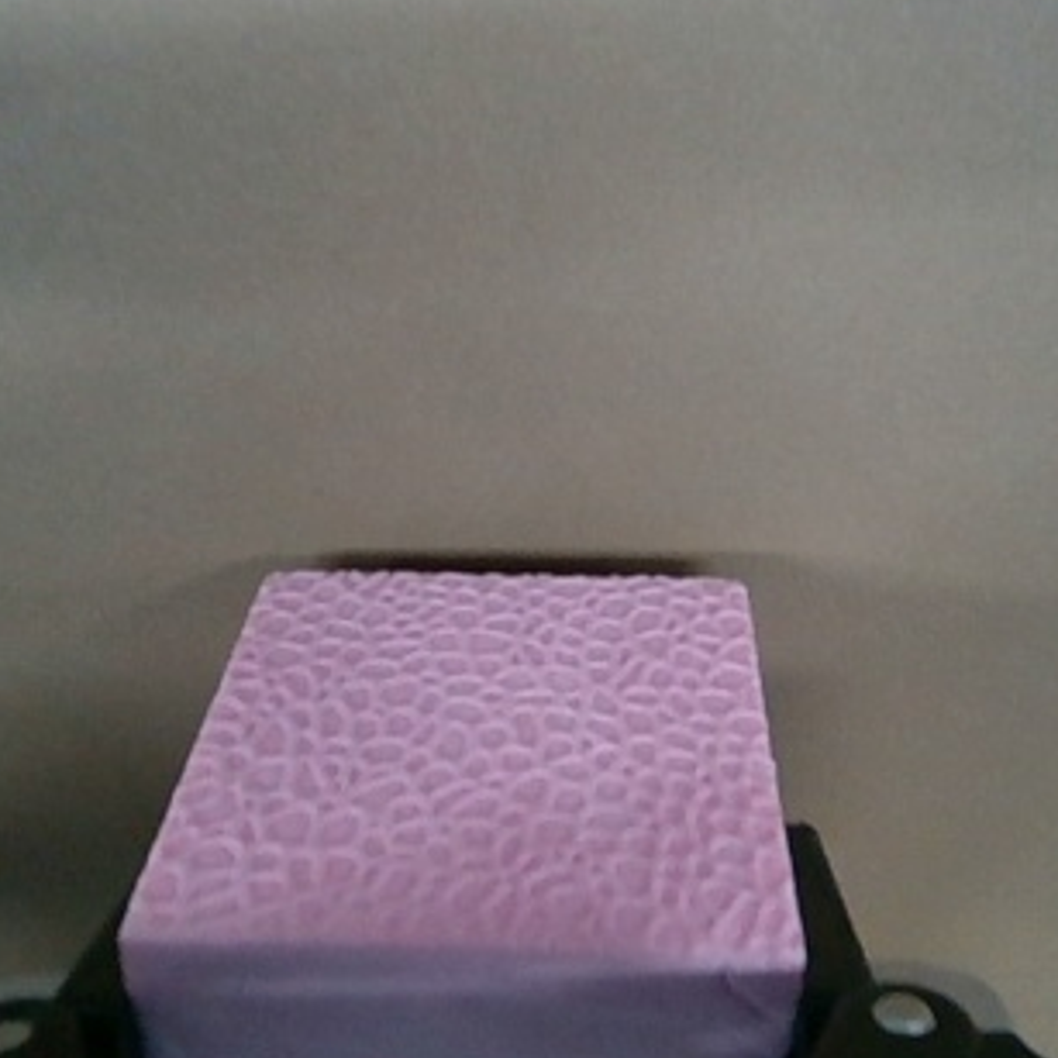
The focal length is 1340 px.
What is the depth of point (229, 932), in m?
0.116
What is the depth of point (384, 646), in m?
0.152
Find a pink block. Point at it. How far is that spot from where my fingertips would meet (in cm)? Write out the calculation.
Where the fingertips would meet: pixel (492, 877), depth: about 16.4 cm
Pink block: pixel (460, 935), depth: about 11.7 cm
Ahead = object depth - fingertip depth = 11.7 - 16.4 = -4.7 cm
Right of the fingertips: about 0.0 cm
Down from the fingertips: about -1.2 cm
Straight-line distance = sqrt(ahead^2 + right^2 + down^2) = sqrt((-4.7)^2 + 0.0^2 + (-1.2)^2) = 4.9 cm
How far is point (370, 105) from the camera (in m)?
0.149
